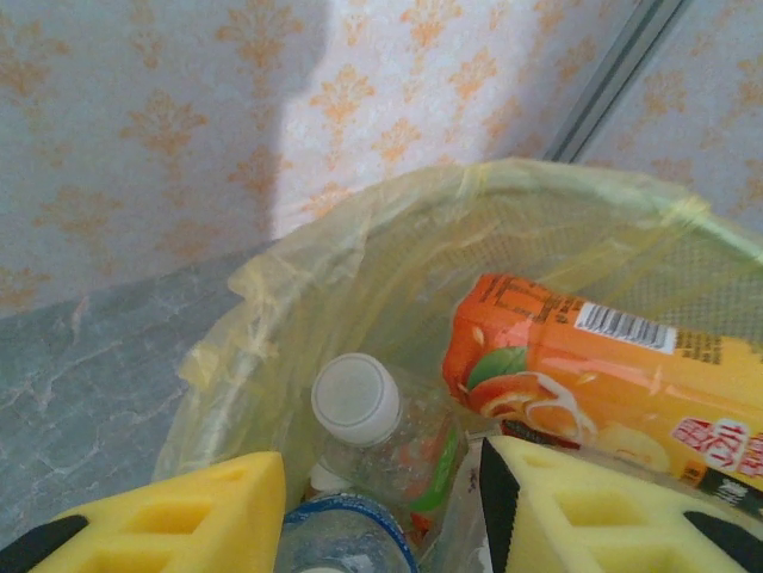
Measured left/right from the fingertips, the blue-ringed bottle @ [346, 531] sits 1.2 cm to the left.
In image space, the end effector points at the blue-ringed bottle @ [346, 531] after moving down.
To be level with the blue-ringed bottle @ [346, 531], the gripper must still advance 3.7 cm.
